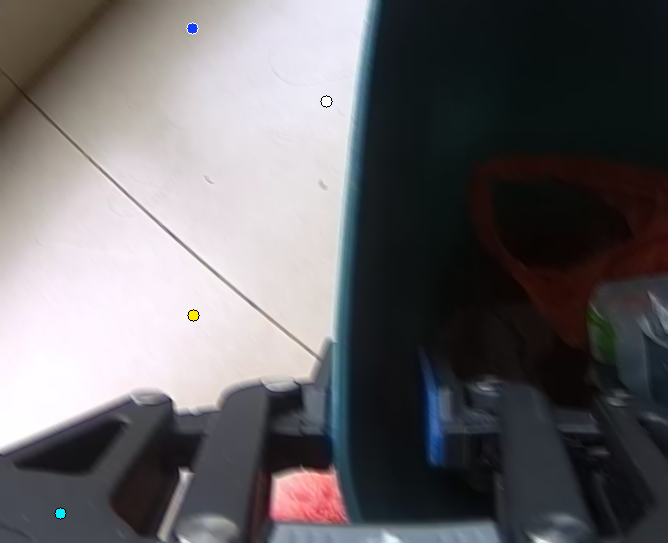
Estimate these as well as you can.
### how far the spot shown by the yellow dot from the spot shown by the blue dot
about 27.0 cm

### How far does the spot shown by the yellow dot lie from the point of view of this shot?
about 43.3 cm

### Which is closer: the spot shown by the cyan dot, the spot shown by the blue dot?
the spot shown by the cyan dot

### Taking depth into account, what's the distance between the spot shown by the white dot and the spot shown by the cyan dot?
about 43.1 cm

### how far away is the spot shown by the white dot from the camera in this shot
about 46.3 cm

